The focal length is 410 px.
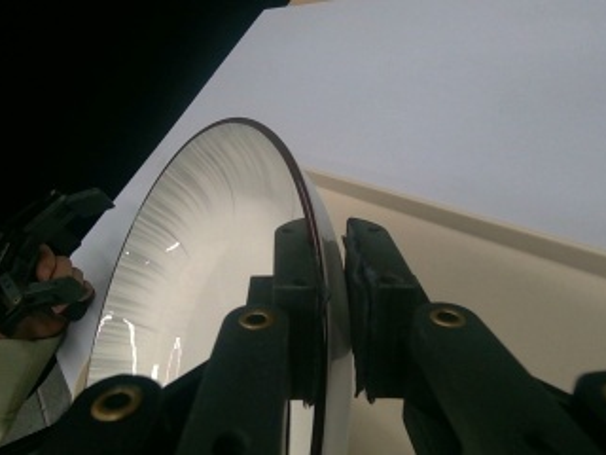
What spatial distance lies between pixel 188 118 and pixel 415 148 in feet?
1.090

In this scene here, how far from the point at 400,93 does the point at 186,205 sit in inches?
8.09

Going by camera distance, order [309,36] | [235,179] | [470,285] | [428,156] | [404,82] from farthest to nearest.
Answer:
[309,36]
[404,82]
[428,156]
[470,285]
[235,179]

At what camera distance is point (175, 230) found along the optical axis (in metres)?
0.213

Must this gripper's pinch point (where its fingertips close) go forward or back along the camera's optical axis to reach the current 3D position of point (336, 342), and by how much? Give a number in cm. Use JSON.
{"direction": "back", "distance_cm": 2.9}

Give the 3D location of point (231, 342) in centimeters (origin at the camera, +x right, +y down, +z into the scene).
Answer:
(-1.2, 1.9, 6.6)

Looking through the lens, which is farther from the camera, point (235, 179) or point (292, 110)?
point (292, 110)

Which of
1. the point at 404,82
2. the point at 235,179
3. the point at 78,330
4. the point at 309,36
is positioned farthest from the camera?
the point at 309,36

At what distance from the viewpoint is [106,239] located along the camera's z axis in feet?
1.549

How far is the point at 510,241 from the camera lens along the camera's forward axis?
21.6cm

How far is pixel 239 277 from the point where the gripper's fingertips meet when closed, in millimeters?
92

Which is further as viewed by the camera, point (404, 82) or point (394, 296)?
point (404, 82)

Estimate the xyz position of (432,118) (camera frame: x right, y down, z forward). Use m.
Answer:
(0.093, -0.078, 0.298)

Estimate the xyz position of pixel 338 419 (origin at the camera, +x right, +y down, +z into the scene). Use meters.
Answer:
(0.007, 0.038, 0.080)

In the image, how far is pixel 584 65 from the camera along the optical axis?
25.3 cm

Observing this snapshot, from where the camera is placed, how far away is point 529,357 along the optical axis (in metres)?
0.189

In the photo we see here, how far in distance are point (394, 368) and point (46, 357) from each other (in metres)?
0.435

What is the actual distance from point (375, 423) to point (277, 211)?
12.1 centimetres

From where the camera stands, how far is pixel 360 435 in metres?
0.210

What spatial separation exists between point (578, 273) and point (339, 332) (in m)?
0.163

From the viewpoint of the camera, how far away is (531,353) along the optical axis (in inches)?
7.45

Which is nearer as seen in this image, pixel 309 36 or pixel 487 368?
pixel 487 368

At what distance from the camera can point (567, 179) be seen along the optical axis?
0.735ft

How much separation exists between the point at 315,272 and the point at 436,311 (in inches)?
0.97

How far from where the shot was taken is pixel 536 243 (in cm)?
20.5

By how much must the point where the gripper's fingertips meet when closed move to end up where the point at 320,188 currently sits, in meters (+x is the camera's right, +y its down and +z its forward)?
(0.008, -0.039, 0.206)

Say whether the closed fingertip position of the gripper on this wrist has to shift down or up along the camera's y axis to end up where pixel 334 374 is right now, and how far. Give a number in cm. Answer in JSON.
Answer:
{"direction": "down", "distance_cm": 2.0}
